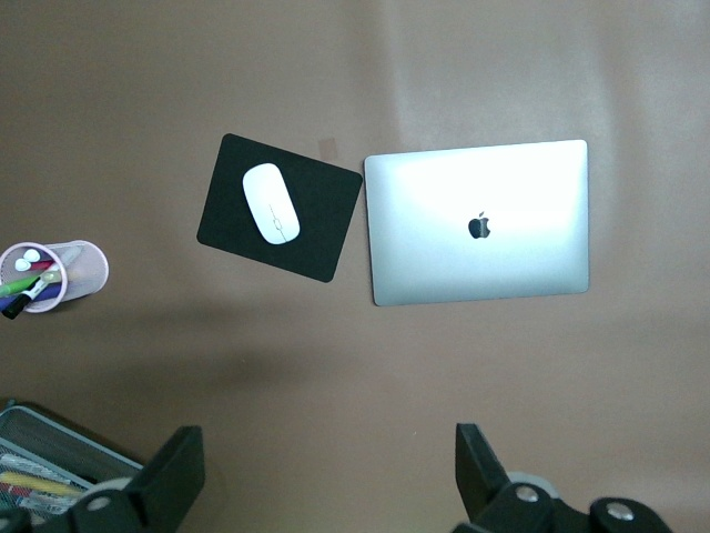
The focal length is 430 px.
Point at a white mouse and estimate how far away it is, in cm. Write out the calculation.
Pixel: (274, 215)
Edges: (256, 167), (284, 242)
Apparent size = sqrt((284 - 256)**2 + (242 - 167)**2) = 80 px
Physical size ~ 11.0 cm
Distance from the camera = focal length * physical size / apparent size = 430 * 11.0 / 80 = 59.1 cm
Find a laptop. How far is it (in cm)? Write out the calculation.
Pixel: (486, 222)
Edges: (369, 232), (587, 215)
Apparent size = sqrt((587 - 369)**2 + (232 - 215)**2) = 219 px
Physical size ~ 30.1 cm
Distance from the camera = focal length * physical size / apparent size = 430 * 30.1 / 219 = 59.1 cm
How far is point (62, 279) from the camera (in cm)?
54.9
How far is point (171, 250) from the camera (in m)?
0.632
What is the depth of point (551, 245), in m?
0.596
